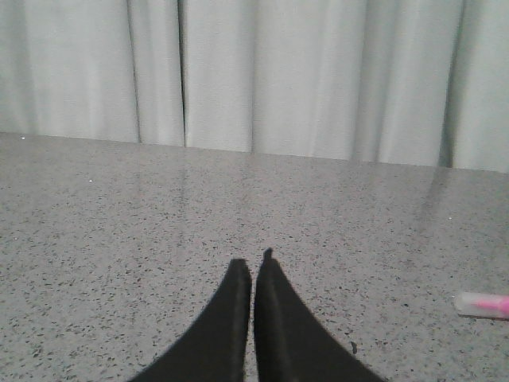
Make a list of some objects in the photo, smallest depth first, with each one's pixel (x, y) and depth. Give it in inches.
- pink and white tube: [468, 304]; 11.3 in
- white curtain: [422, 82]; 22.9 in

